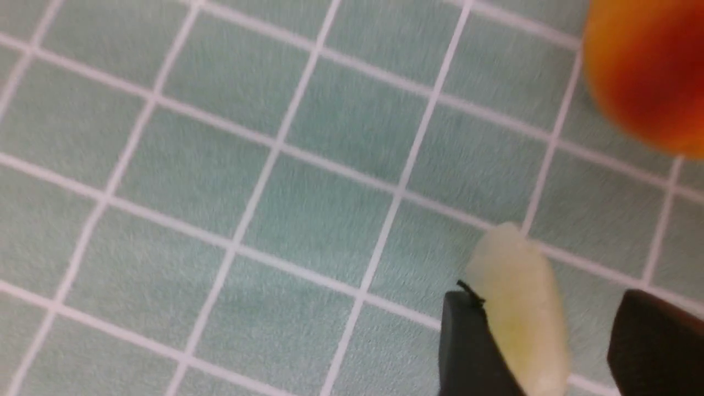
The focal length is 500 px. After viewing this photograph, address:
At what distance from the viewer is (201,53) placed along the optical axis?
188mm

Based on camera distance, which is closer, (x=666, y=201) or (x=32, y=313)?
(x=32, y=313)

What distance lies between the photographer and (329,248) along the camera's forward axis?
0.179 meters

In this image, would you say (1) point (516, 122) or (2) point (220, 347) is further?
(1) point (516, 122)

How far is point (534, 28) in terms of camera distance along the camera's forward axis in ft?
0.651

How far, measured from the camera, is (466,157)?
0.188m

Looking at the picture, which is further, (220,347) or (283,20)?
(283,20)

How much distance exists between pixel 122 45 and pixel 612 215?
0.639 ft

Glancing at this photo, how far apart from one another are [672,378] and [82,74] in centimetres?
20.2

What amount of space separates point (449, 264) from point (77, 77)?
153mm

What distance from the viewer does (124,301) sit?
0.561ft

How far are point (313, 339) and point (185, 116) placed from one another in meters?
0.093

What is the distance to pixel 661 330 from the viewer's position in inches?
3.94

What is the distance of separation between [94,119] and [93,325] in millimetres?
74

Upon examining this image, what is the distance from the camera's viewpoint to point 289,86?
18.8 centimetres

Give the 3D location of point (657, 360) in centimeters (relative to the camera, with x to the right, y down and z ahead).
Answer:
(6.1, 3.2, 10.1)

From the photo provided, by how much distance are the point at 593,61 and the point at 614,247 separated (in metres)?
0.069

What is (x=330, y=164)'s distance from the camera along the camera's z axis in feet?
0.604

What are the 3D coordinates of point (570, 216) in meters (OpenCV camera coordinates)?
(0.080, 0.005, 0.186)

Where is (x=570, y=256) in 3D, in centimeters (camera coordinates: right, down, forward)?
(7.9, 1.9, 18.4)

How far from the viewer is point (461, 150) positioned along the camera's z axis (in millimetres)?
188
